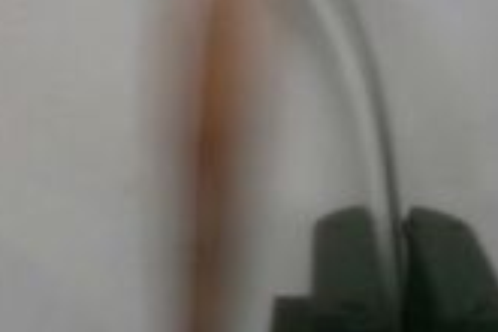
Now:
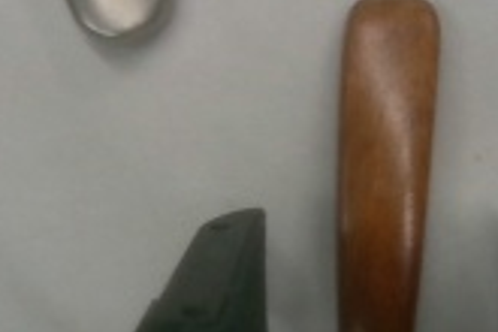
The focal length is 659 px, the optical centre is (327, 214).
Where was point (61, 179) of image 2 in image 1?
out of view
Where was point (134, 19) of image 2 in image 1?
out of view
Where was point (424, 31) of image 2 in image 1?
moved
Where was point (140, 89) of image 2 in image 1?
out of view
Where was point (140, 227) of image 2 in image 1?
out of view
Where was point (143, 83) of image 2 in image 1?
out of view
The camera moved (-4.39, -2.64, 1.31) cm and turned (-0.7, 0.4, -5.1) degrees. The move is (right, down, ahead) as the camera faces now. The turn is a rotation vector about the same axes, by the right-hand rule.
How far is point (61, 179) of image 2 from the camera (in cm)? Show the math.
In image 1: out of view, so can't triangulate
Depth ≈ 12.0 cm
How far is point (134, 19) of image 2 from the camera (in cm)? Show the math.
In image 1: out of view, so can't triangulate
Depth ≈ 11.5 cm
